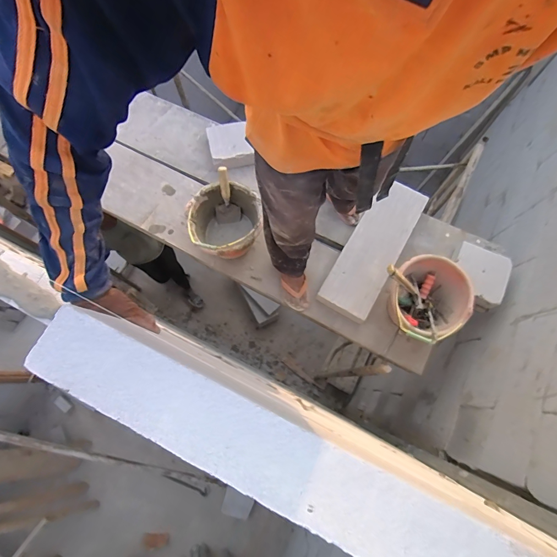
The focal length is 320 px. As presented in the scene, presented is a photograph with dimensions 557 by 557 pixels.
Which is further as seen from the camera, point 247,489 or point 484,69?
point 247,489

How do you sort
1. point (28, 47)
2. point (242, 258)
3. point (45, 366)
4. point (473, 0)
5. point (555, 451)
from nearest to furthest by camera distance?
point (473, 0), point (28, 47), point (45, 366), point (555, 451), point (242, 258)

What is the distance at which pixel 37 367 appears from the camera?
0.328 m

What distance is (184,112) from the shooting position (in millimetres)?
1664

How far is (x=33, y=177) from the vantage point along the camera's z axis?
36.0cm

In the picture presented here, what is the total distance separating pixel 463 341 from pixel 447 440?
46.3 cm

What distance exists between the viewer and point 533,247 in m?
1.328

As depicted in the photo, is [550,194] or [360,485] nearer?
[360,485]

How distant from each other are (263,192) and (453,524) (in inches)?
25.49

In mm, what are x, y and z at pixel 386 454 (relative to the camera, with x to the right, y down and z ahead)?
(226, 369, 678)

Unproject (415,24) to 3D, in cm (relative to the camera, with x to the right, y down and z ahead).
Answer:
(8.2, -15.2, 19.4)

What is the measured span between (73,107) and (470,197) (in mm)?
2628

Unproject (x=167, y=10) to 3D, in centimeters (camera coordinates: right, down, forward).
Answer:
(-7.8, -18.8, 22.8)

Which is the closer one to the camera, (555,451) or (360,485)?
(360,485)

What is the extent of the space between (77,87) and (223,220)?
1.112m

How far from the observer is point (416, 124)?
348 millimetres

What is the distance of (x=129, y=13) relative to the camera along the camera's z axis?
0.731 ft

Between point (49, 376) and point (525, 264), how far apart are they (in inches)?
63.32

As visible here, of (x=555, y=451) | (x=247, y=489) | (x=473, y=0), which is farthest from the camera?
(x=555, y=451)

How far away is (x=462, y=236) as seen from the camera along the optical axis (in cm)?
142.1

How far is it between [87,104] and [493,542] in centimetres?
53.1

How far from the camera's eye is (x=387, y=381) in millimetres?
2413

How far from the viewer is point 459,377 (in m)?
1.417
